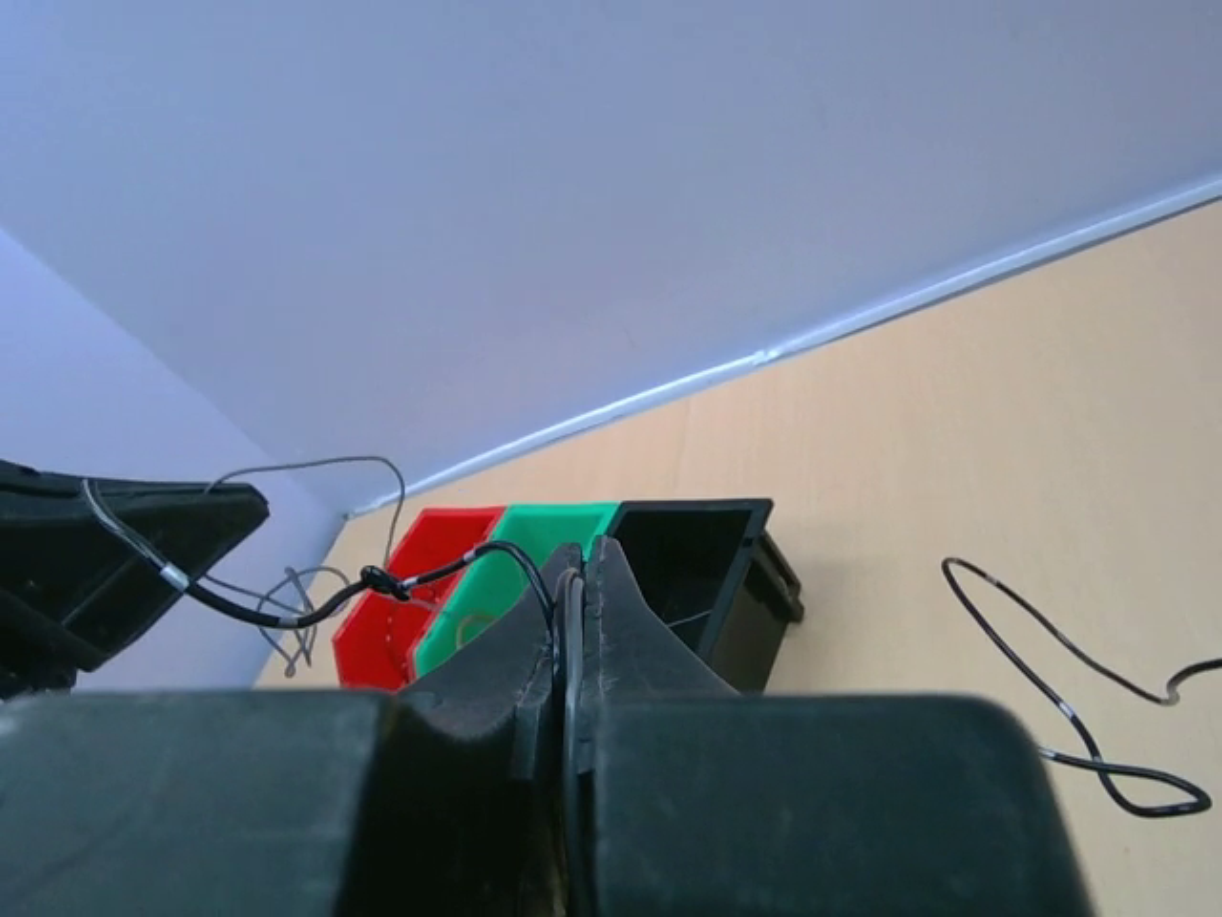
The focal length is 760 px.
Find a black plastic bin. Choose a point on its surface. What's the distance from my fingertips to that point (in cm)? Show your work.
Where the fingertips would meet: at (587, 561), depth ≈ 14.9 cm
Black plastic bin: at (701, 543), depth ≈ 50.2 cm
Ahead = object depth − fingertip depth = 50.2 − 14.9 = 35.3 cm
Right of the fingertips ≈ 6.3 cm
Down from the fingertips ≈ 3.3 cm
Distance = √(ahead² + right² + down²) = √(35.3² + 6.3² + 3.3²) = 36.0 cm
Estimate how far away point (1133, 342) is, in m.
0.48
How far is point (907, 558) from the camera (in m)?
0.46
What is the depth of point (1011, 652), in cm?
38.4
